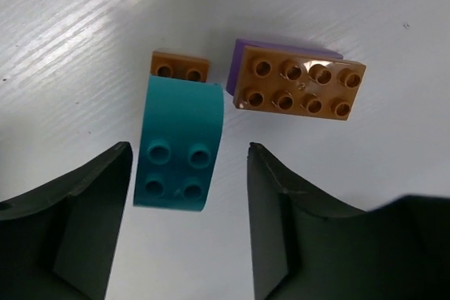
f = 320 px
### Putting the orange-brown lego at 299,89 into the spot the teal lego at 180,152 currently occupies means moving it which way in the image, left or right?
Left.

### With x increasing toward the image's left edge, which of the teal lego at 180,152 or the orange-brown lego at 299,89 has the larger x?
The teal lego.

